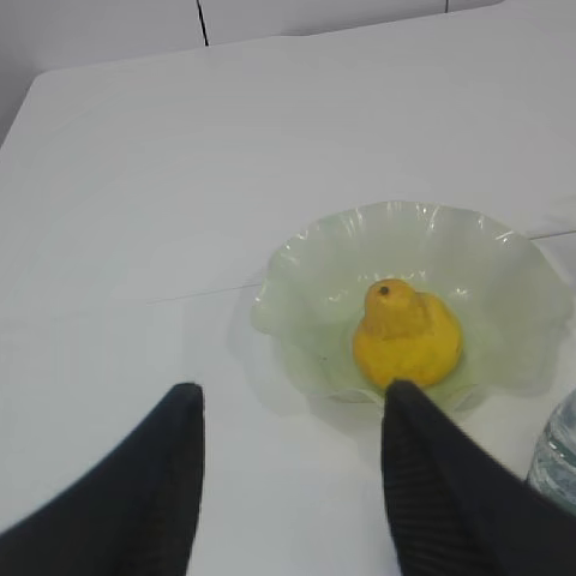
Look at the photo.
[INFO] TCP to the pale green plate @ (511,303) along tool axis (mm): 303
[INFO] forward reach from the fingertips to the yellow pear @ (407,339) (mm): 241
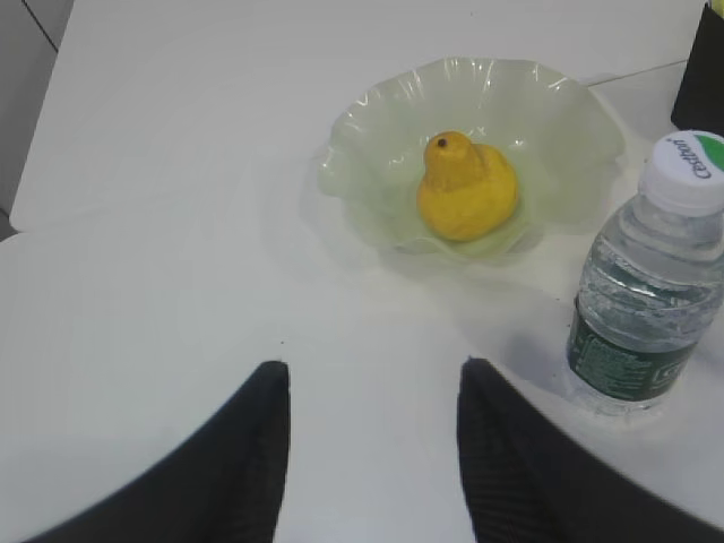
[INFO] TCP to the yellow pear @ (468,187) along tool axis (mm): 276
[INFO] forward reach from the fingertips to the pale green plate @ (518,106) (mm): 384
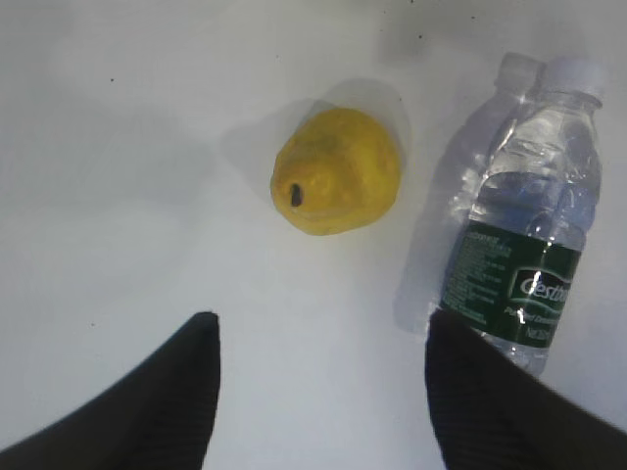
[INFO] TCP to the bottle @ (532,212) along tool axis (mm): 132
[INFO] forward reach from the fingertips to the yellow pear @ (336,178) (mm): 120
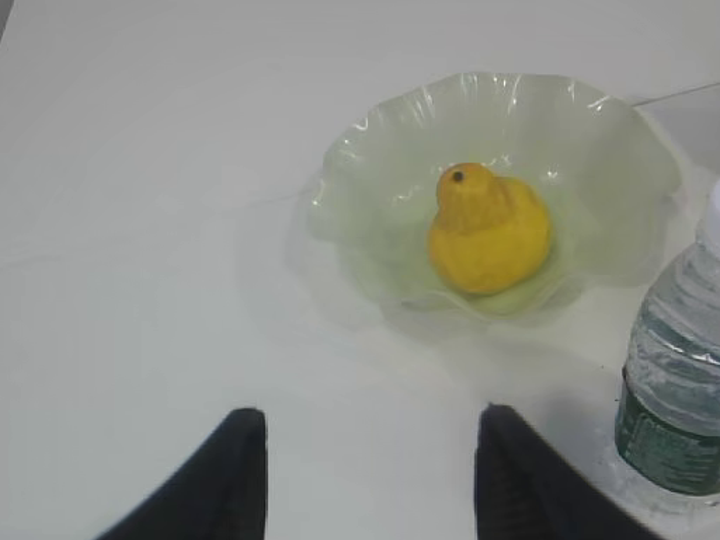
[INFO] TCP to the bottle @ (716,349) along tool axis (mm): 120
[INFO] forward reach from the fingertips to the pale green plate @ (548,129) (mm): 385
